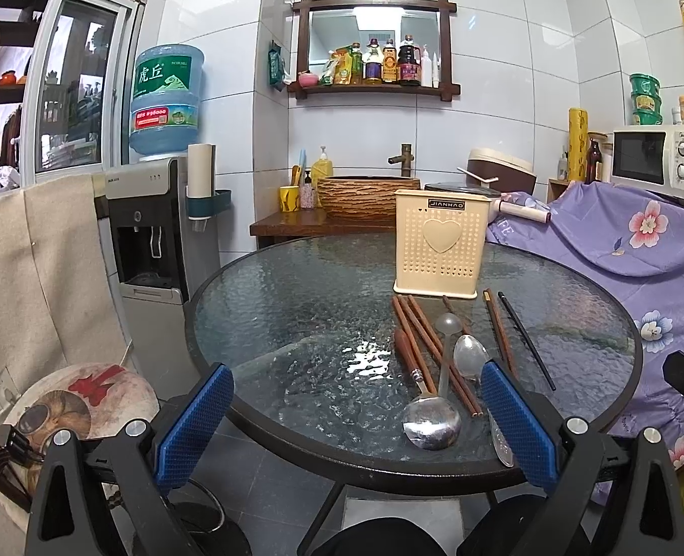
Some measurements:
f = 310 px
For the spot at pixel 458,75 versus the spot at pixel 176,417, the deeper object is the spot at pixel 458,75.
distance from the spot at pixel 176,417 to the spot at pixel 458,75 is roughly 61.2 inches
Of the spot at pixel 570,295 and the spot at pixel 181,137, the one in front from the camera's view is the spot at pixel 570,295.
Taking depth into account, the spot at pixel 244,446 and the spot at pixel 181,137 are 43.1 inches apart.
